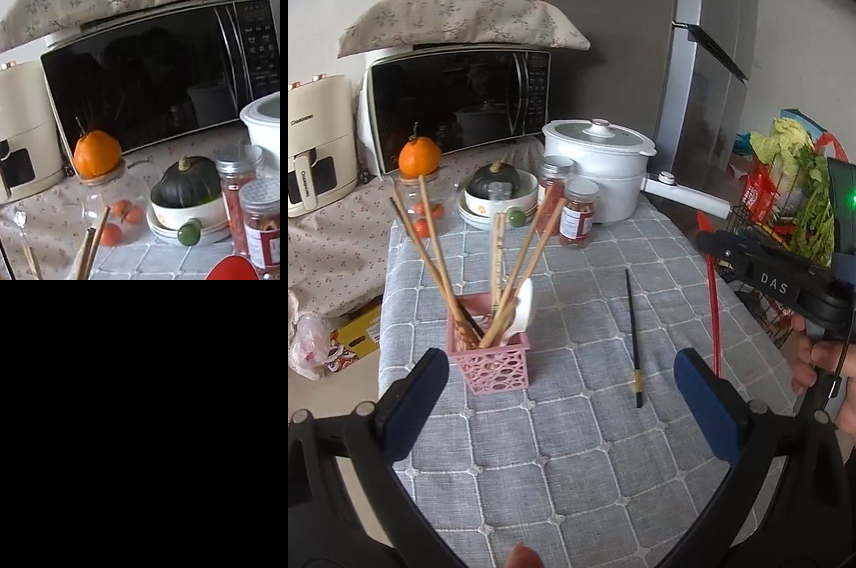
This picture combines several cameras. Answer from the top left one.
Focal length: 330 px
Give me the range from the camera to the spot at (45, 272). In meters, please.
~0.723 m.

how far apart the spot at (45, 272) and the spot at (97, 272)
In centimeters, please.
~29.9 cm.

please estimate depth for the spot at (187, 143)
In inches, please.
~27.0 in.

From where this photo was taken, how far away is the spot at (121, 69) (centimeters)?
~61.2 cm.

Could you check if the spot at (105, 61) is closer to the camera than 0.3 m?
No.

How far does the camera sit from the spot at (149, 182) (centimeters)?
~60.9 cm.

